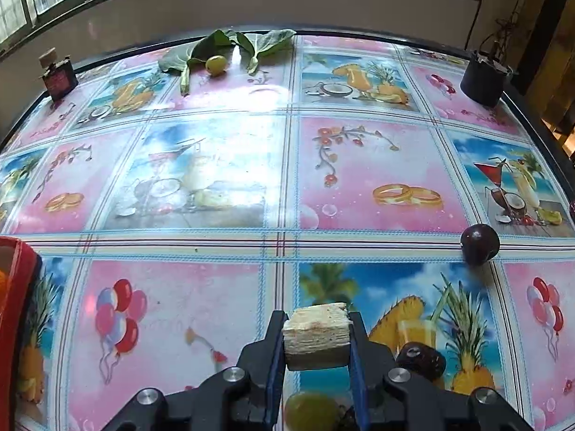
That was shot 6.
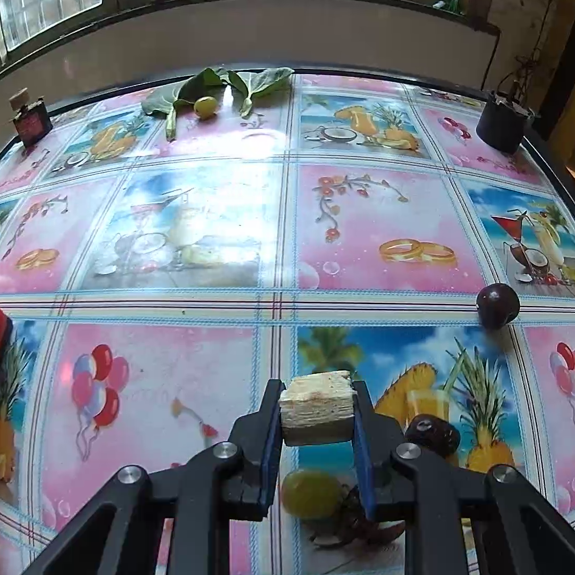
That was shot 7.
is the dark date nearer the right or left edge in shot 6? right
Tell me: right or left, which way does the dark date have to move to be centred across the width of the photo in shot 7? left
